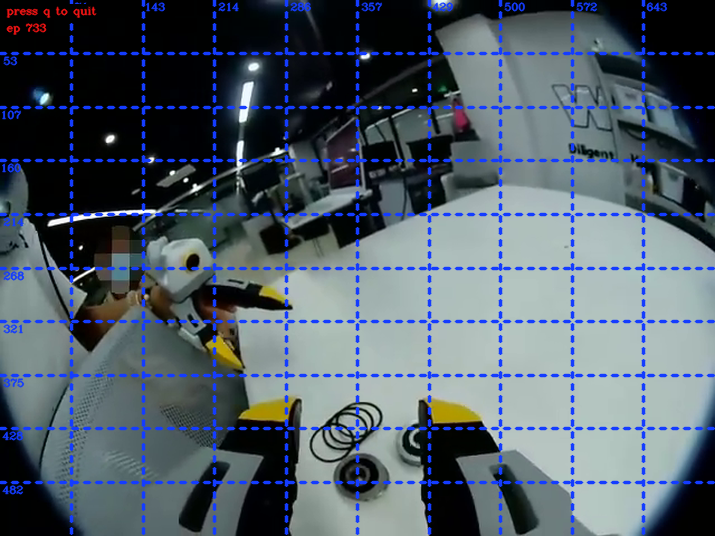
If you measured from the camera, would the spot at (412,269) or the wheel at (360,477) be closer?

Should be the wheel at (360,477).

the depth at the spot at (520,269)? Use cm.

That's 30.9cm.

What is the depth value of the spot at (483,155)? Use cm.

Approximately 151.3cm.

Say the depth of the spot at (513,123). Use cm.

Depth: 114.4cm.

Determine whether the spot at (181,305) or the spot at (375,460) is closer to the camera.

The spot at (375,460) is closer.

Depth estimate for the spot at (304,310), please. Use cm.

Looks like 40.0cm.

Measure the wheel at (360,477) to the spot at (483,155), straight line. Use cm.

Approximately 204.2cm.

